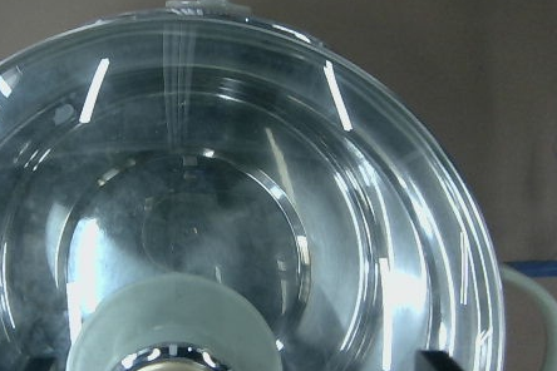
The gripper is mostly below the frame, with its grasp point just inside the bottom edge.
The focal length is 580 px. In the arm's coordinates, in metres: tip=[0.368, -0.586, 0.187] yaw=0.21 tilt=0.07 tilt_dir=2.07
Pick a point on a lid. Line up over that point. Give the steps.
Lid: at (198, 141)
Where the gripper would land: (232, 362)
Offset right in the image ≈ -0.009 m
Offset up in the image ≈ 0.061 m
Image right, in the arm's axes = (cos(yaw), sin(yaw)) = (cos(0.21), sin(0.21)) = (0.978, 0.208)
Image up, in the arm's axes = (-sin(yaw), cos(yaw)) = (-0.208, 0.978)
Move = offset right * image right + offset up * image up = -0.009 * (0.978, 0.208) + 0.061 * (-0.208, 0.978) = (-0.021, 0.058) m
New position = tip + move = (0.368, -0.586) + (-0.021, 0.058) = (0.347, -0.528) m
Length of the move = sqrt((-0.021)^2 + 0.058^2) = 0.062 m
Already lined up (within 0.02 m)? 0.062 >= 0.02, so no
